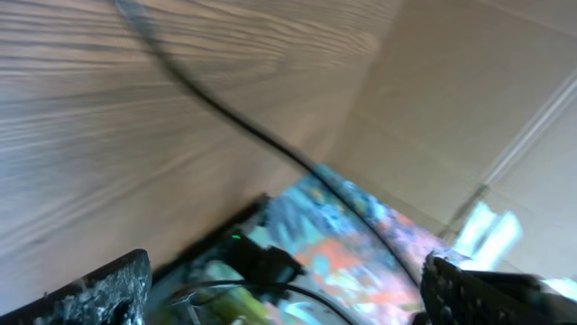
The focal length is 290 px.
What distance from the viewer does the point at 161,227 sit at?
38.0cm

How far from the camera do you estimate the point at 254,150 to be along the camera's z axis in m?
0.491

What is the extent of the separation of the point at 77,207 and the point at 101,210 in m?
0.027

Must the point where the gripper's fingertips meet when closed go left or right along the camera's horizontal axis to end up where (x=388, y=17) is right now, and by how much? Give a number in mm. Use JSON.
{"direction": "right", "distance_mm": 249}

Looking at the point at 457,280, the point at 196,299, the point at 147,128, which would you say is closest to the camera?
the point at 457,280

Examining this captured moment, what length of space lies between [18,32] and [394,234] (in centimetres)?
106.6

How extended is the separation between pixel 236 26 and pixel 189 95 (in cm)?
8.4

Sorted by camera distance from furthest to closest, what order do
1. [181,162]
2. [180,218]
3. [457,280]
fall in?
[180,218] > [181,162] > [457,280]

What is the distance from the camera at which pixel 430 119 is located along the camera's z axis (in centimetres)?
83.6

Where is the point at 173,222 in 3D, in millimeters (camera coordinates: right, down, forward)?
(-158, 81, 399)

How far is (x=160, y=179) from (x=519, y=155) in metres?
0.862

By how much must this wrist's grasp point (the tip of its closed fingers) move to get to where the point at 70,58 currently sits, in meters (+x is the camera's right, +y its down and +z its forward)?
(-0.137, -0.100, 0.088)

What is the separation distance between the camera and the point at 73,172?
229 millimetres

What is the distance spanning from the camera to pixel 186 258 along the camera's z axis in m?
0.471

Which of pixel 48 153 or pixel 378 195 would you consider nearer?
pixel 48 153

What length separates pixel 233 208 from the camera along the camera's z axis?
0.560 meters

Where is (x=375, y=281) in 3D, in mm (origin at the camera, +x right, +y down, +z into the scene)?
(335, 459, 1135)

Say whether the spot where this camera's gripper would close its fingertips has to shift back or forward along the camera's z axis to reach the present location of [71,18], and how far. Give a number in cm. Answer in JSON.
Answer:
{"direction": "forward", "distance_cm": 7.7}

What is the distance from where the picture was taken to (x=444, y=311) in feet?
0.272

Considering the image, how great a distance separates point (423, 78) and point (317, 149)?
352mm

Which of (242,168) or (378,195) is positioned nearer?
(242,168)

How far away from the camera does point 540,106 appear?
0.704 meters

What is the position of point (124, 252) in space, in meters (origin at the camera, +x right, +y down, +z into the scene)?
(-0.194, 0.105, 0.343)

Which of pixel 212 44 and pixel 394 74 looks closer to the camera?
pixel 212 44

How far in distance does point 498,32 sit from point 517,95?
159 mm

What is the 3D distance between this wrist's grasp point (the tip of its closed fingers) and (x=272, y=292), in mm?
398

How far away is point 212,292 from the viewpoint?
475 millimetres
